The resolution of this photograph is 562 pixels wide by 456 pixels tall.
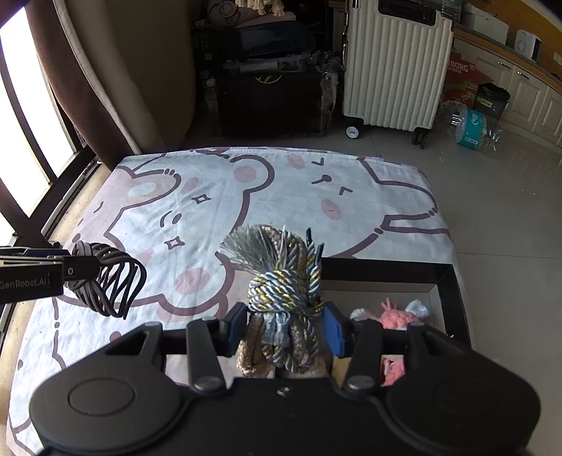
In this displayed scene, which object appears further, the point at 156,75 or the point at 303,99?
the point at 303,99

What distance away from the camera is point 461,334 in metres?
0.222

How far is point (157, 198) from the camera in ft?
1.467

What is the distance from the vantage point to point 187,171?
485mm

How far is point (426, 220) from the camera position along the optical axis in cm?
39.6

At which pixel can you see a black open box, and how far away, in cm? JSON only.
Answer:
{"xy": [453, 280], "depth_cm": 25.5}

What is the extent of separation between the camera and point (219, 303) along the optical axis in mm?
315

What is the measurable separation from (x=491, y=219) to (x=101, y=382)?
90.3 cm

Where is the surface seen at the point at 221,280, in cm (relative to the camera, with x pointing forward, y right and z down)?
(33.6, -8.5, 4.8)

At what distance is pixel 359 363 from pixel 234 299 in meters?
0.271

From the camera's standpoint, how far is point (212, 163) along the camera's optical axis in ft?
1.615

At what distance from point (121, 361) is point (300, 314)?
0.091 m

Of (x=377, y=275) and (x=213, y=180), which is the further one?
(x=213, y=180)

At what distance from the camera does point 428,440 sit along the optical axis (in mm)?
34

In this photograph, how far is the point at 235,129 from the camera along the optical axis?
2.696 feet

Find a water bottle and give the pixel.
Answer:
(470, 129)

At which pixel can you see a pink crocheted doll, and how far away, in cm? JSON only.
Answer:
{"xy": [393, 317], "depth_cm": 24.6}

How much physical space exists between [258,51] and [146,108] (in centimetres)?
47.3

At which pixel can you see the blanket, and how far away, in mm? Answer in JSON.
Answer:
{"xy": [281, 196], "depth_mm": 433}

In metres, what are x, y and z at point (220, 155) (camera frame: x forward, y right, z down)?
(0.503, -0.134, -0.181)

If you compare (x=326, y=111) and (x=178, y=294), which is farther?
(x=326, y=111)
